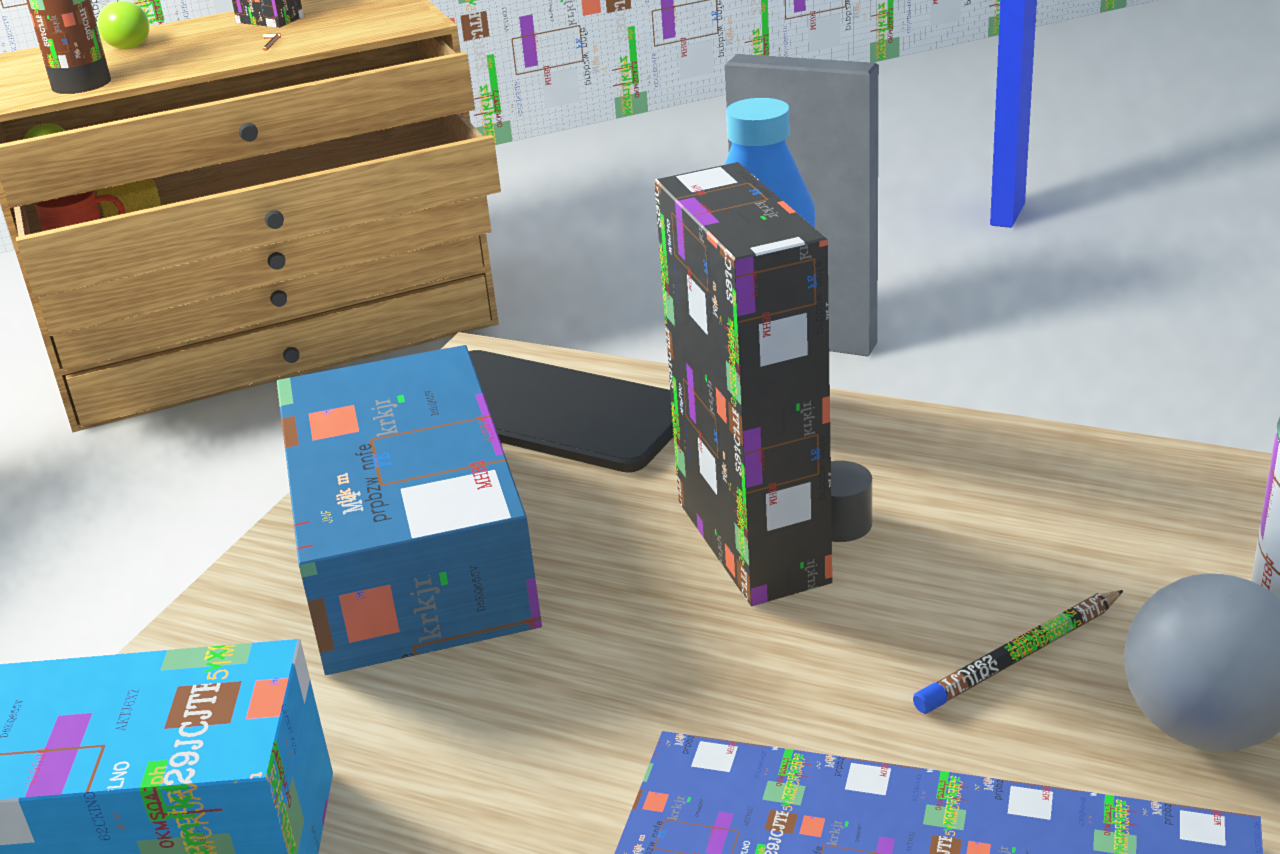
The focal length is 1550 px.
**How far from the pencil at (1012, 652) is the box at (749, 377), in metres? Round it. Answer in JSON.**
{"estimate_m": 0.16}

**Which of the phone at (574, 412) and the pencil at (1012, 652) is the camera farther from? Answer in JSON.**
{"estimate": "phone"}

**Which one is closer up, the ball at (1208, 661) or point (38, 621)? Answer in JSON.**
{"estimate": "ball at (1208, 661)"}

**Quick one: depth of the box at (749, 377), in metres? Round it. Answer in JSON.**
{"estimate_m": 0.63}

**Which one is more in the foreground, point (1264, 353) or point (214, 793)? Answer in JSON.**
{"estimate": "point (214, 793)"}

